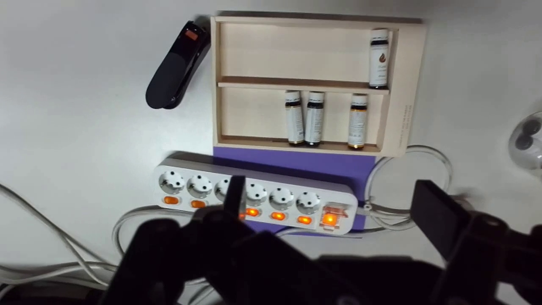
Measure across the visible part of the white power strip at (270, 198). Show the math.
Actual size ≈ 31.2 cm
Endpoints: (153, 180), (355, 212)
Size in pixels = √((355 - 153)² + (212 - 180)²) = 205 px
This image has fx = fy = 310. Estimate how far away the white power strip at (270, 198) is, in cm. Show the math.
Distance = focal length × actual size / size in pixels = 310 × 31.2 / 205 = 47.2 cm
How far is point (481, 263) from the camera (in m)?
0.086
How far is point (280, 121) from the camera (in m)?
0.472
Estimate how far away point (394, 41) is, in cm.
42.4
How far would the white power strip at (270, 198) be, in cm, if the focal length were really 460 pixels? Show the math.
Distance = focal length × actual size / size in pixels = 460 × 31.2 / 205 = 70.0 cm
